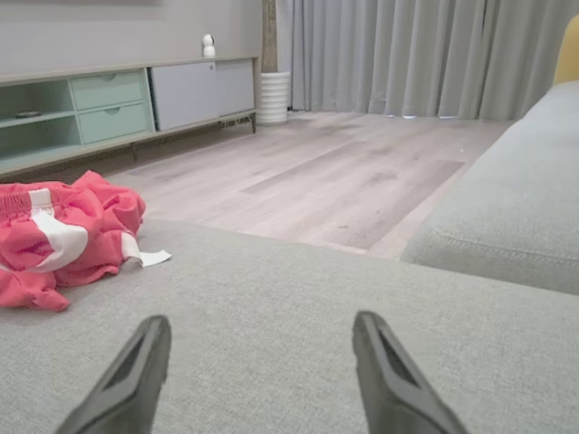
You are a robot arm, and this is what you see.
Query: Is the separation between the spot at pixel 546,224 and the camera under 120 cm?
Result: Yep
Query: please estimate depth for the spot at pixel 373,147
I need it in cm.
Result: 280 cm
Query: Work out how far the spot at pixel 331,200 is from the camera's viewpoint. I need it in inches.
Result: 73 in
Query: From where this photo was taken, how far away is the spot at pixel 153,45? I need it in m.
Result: 2.95 m
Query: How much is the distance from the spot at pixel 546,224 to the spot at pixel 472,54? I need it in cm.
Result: 340 cm
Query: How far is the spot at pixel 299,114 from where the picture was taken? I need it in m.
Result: 4.17 m
